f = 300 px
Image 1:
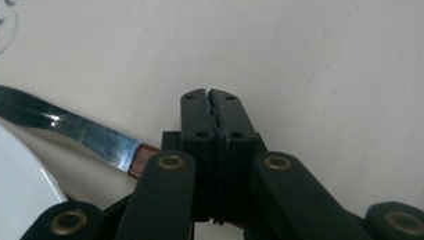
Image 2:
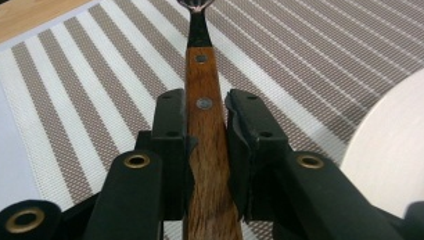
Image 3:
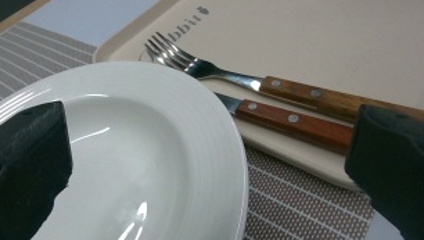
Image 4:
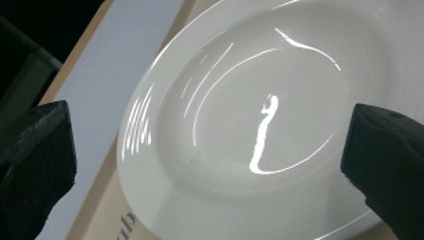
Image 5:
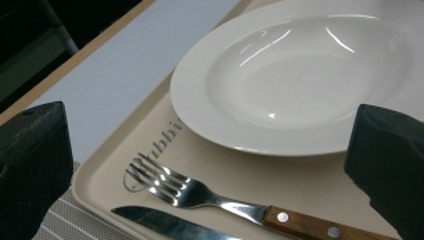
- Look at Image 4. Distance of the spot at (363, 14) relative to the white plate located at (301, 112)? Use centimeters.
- I get 6.7 centimeters.
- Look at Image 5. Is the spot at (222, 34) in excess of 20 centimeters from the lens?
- yes
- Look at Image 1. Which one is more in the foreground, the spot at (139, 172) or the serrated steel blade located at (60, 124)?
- I'd say the spot at (139, 172).
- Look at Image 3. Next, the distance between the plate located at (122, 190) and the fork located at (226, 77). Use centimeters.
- My estimate is 11.3 centimeters.
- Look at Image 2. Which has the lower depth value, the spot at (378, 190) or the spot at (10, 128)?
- the spot at (378, 190)
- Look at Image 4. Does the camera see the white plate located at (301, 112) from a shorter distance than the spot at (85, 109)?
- yes
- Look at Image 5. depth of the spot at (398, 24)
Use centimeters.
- Its depth is about 24.6 centimeters.
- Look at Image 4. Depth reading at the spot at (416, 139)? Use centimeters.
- 7.4 centimeters.
